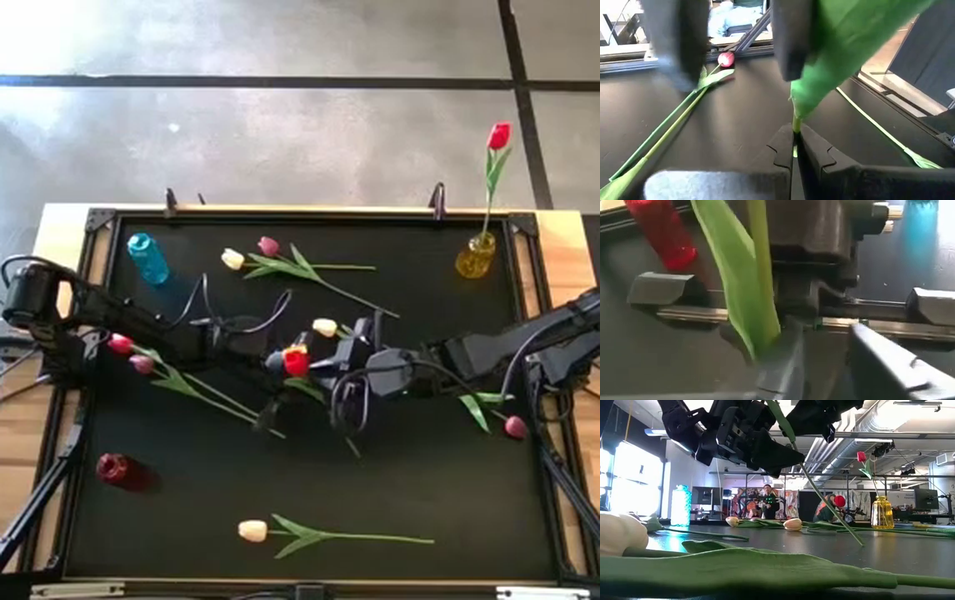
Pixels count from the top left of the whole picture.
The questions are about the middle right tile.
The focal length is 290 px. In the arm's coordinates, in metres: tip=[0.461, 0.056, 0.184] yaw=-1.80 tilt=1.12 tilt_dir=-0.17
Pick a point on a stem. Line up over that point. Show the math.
Stem: at (760, 259)
Going straight down, the gripper lands at: (836, 380)
Gap right in the picture ≈ -0.018 m
Gap up in the picture ≈ 0.000 m
Picture right, in the arm's axes = (cos(yaw), sin(yaw)) = (cos(-1.80), sin(-1.80)) = (-0.227, -0.974)
Picture up, in the arm's axes = (-sin(yaw), cos(yaw)) = (0.974, -0.227)
Move = gap right × picture right + gap up × picture up = -0.018 × (-0.227, -0.974) + 0.000 × (0.974, -0.227) = (0.004, 0.018) m
New position = tip + move = (0.461, 0.056) + (0.004, 0.018) = (0.465, 0.074) m
Distance to move = √(0.004² + 0.018²) = 0.018 m
Lined up before the move (within 0.02 m)? 0.018 < 0.02, so yes
